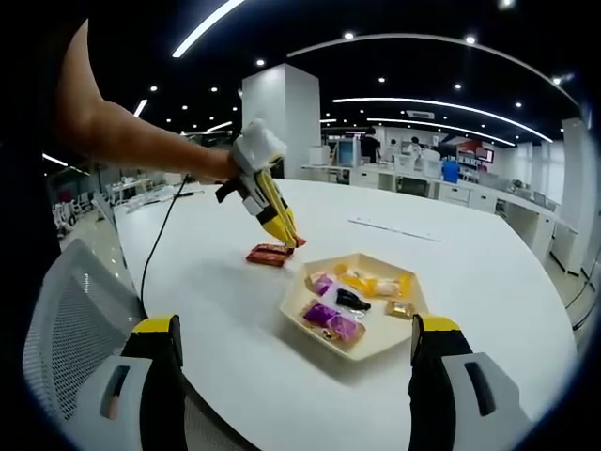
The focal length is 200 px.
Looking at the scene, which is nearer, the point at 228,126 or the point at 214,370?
the point at 214,370

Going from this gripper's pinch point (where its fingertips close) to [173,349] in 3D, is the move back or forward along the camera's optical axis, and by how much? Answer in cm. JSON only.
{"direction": "back", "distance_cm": 6.7}

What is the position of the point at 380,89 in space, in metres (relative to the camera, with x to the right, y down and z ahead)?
(2.027, -3.438, 3.651)

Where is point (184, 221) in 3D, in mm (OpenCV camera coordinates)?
(-433, -33, 669)

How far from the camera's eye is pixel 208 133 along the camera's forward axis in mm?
5157

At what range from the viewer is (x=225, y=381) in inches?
6.31

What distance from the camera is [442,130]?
15.277 ft

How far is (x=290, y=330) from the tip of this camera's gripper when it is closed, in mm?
138

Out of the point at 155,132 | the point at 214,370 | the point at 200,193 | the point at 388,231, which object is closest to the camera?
the point at 214,370

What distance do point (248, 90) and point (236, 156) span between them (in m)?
3.633

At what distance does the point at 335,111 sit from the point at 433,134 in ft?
10.997

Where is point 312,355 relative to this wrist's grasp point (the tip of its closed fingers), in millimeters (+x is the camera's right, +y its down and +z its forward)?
(5, 93, 73)

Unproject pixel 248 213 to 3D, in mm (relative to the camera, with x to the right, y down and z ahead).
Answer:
(-184, -60, 720)

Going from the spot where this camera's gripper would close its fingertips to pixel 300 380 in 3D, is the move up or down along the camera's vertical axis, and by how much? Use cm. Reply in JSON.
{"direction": "down", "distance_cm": 10.6}

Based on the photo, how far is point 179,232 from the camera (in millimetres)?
566

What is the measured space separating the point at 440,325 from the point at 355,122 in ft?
21.571

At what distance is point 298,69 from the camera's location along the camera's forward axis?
8.520ft

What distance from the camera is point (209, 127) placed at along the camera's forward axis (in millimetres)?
5156

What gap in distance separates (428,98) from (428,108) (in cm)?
80.2

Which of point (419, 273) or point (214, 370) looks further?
point (419, 273)

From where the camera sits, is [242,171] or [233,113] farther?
[233,113]

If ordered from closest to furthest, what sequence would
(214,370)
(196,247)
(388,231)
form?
(214,370) → (196,247) → (388,231)

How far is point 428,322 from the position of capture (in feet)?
0.259

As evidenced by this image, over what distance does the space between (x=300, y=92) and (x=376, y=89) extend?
2.420 m

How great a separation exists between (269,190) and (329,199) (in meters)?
0.590

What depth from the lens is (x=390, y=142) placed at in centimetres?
551.6

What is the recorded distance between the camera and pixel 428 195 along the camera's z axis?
98.32 inches
